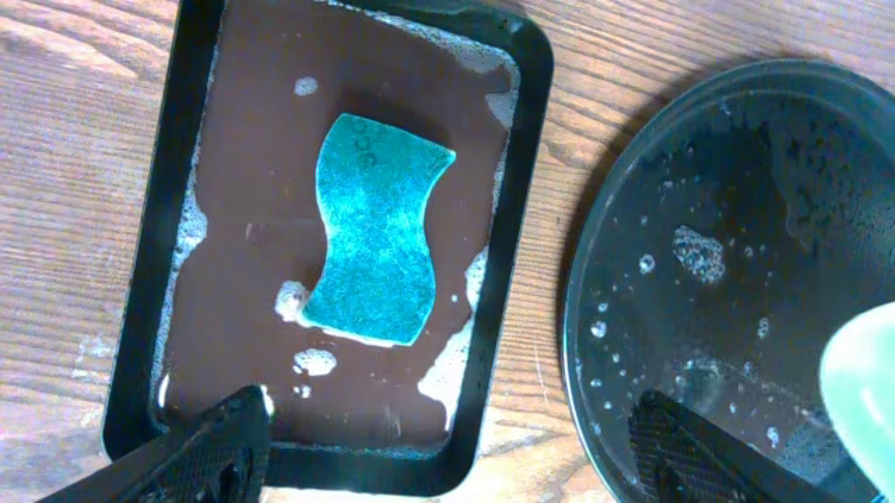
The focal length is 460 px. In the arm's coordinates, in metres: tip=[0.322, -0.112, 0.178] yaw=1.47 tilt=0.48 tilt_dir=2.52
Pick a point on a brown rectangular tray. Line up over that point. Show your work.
Brown rectangular tray: at (239, 280)
Where the gripper would land: (374, 301)
Gap right in the image ~ -0.073 m
Gap up in the image ~ 0.011 m
Image right, in the arm's axes = (cos(yaw), sin(yaw)) = (cos(1.47), sin(1.47)) = (0.101, 0.995)
Image up, in the arm's axes = (-sin(yaw), cos(yaw)) = (-0.995, 0.101)
Move = gap right * image right + gap up * image up = -0.073 * (0.101, 0.995) + 0.011 * (-0.995, 0.101) = (-0.018, -0.072) m
Goal = tip + move = (0.322, -0.112) + (-0.018, -0.072) = (0.304, -0.184) m
Distance to move = sqrt((-0.018)**2 + (-0.072)**2) = 0.074 m
Lined up already (within 0.02 m)? 0.074 >= 0.02, so no
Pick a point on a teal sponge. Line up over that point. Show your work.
Teal sponge: at (374, 228)
Where the gripper would land: (374, 301)
Gap right in the image ~ 0.000 m
Gap up in the image ~ 0.040 m
Image right, in the arm's axes = (cos(yaw), sin(yaw)) = (cos(1.47), sin(1.47)) = (0.101, 0.995)
Image up, in the arm's axes = (-sin(yaw), cos(yaw)) = (-0.995, 0.101)
Move = gap right * image right + gap up * image up = 0.000 * (0.101, 0.995) + 0.040 * (-0.995, 0.101) = (-0.040, 0.004) m
Goal = tip + move = (0.322, -0.112) + (-0.040, 0.004) = (0.282, -0.108) m
Distance to move = sqrt((-0.040)**2 + 0.004**2) = 0.040 m
Lined up already (within 0.02 m)? 0.040 >= 0.02, so no
